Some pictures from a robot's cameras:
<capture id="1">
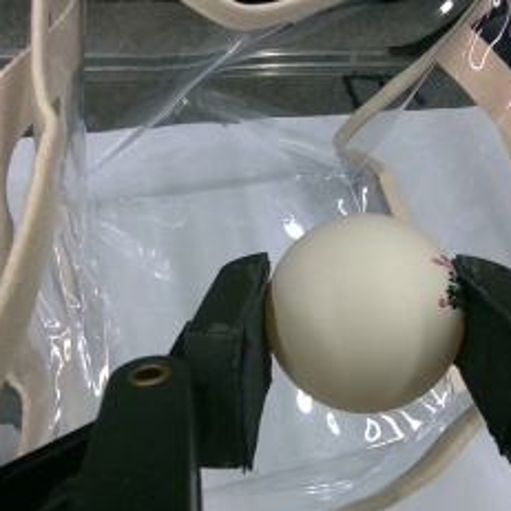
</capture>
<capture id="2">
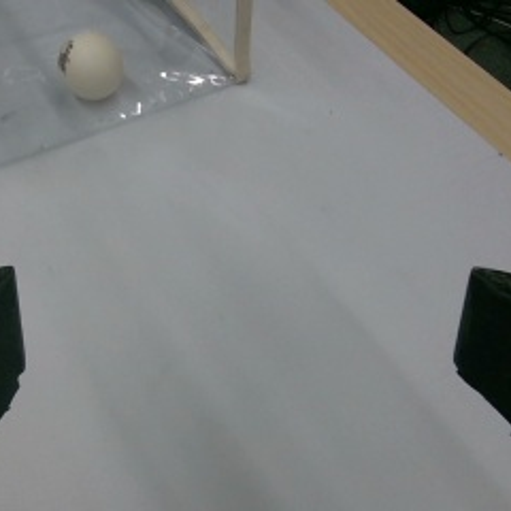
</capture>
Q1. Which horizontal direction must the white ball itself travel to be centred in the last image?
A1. right

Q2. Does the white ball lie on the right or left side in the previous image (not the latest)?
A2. right

